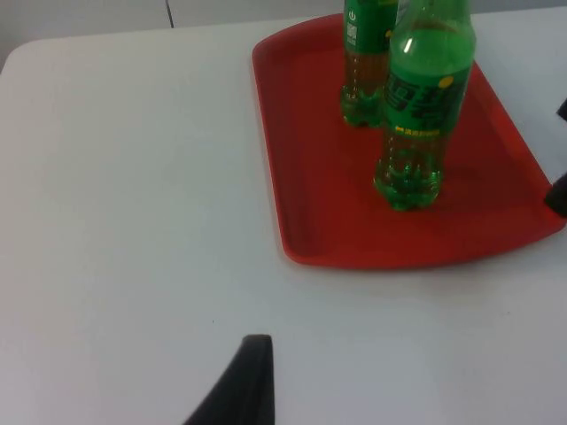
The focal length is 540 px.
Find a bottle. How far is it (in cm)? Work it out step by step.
Pixel: (423, 114)
Edge pixels: (383, 99), (460, 108)
Size in the image = sqrt((460 - 383)^2 + (108 - 99)^2) = 78 px
Real size: about 5.9 cm
Depth = focal length * real size / size in the image = 540 * 5.9 / 78 = 40.8 cm
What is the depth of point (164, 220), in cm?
51.4
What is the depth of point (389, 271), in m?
0.470
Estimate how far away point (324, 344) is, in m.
0.427
